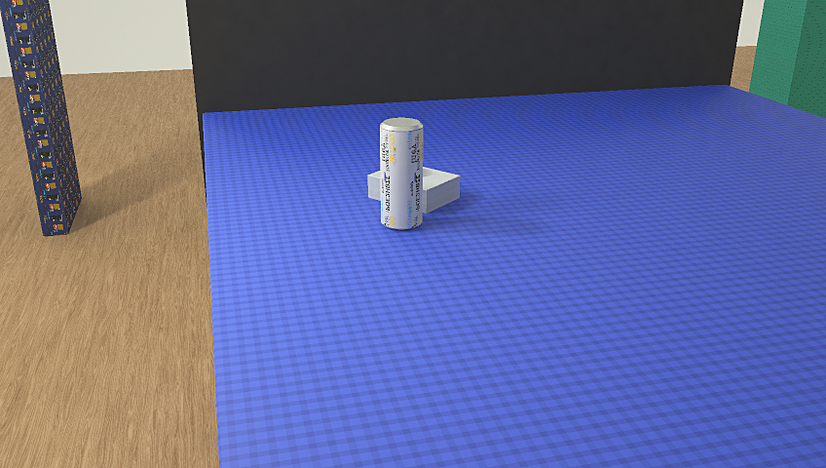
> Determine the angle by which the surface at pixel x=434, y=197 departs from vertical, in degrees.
0 degrees
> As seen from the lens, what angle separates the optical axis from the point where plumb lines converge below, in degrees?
67 degrees
